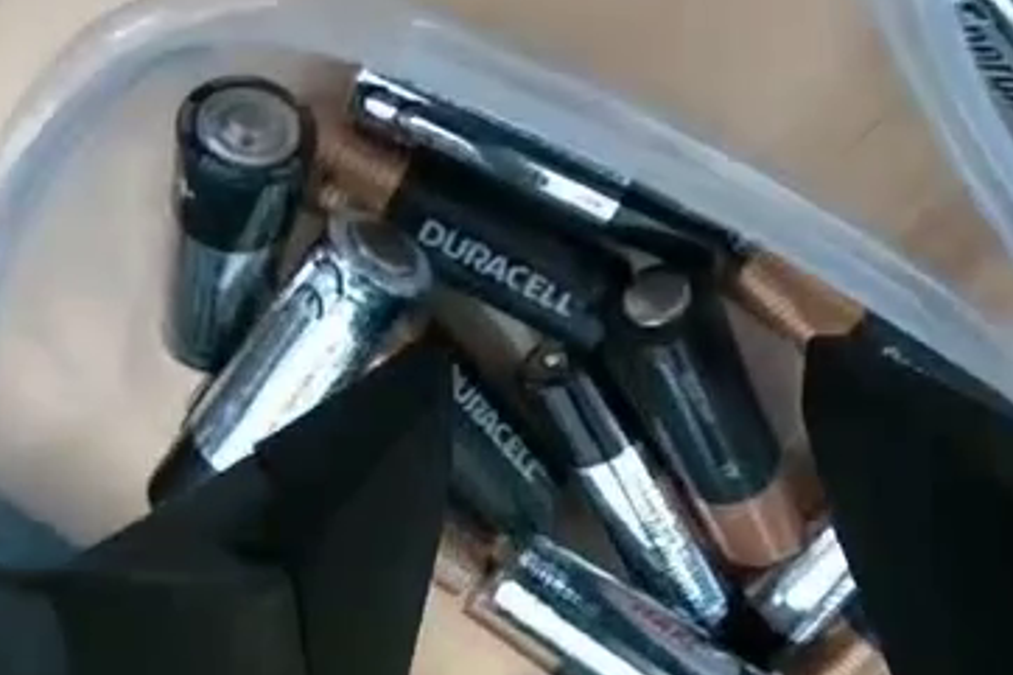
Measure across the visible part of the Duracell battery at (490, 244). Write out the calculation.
Real span ≈ 4.4 cm
Endpoints: (317, 154), (605, 304)
Span in pixels = √((605 - 317)² + (304 - 154)²) = 325 px
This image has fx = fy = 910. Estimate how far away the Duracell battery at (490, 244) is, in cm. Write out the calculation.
Distance from the camera = focal length · real span / span in pixels = 910 · 4.4 / 325 = 12.3 cm
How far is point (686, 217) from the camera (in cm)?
12.2
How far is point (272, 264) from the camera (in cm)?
12.1
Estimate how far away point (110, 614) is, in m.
0.038
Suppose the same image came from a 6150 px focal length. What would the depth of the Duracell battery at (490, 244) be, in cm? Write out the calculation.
Distance from the camera = focal length · real span / span in pixels = 6150 · 4.4 / 325 = 83.3 cm
